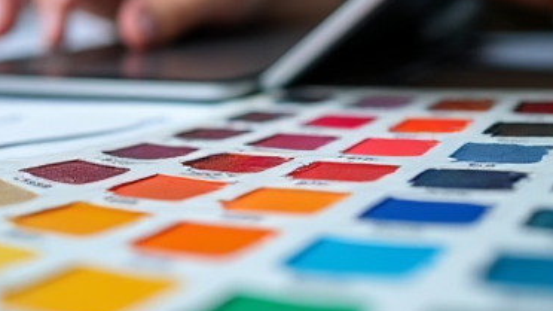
| the orange swatch at (202, 240) z-depth | 32.7 cm |
